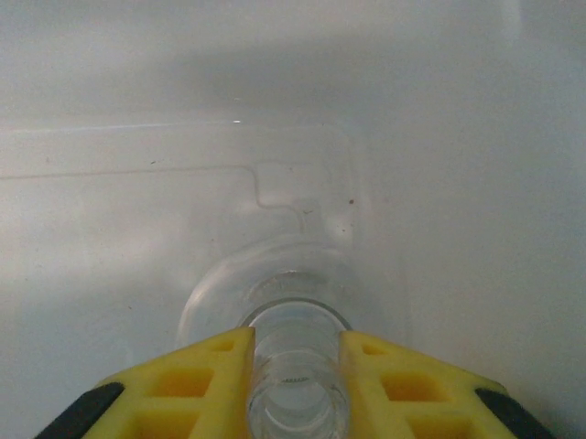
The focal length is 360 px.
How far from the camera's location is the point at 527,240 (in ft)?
0.535

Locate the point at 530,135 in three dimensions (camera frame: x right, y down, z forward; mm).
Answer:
(111, -39, 164)

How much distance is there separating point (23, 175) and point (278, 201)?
0.400ft

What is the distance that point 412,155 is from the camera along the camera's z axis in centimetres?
16.4

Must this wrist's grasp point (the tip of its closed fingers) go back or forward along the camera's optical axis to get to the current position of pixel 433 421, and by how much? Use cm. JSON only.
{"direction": "back", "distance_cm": 3.6}

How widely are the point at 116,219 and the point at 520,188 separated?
18.9cm

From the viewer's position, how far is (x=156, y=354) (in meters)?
0.162

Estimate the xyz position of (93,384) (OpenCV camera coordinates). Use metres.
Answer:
(-0.091, 0.076, 0.162)

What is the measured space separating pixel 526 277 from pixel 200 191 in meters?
0.156

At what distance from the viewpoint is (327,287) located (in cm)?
16.3

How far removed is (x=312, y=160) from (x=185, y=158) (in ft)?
0.194

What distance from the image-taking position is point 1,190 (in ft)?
0.548

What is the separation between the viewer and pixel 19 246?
0.546 ft

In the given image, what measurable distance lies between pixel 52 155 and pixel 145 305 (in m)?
0.083

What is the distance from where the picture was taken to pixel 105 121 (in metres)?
0.165

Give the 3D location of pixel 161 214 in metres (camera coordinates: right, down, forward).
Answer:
(-0.061, -0.002, 0.166)

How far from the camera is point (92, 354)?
0.162 meters

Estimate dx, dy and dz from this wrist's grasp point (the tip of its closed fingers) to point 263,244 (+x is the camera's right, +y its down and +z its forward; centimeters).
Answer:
(-1.5, -2.2, 7.5)

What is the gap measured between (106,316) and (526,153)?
0.209 meters

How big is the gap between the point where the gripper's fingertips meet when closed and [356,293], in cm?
7.5

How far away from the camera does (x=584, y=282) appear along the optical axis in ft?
0.533

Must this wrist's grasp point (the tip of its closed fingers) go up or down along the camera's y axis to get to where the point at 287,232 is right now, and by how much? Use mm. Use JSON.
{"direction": "up", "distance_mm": 28}
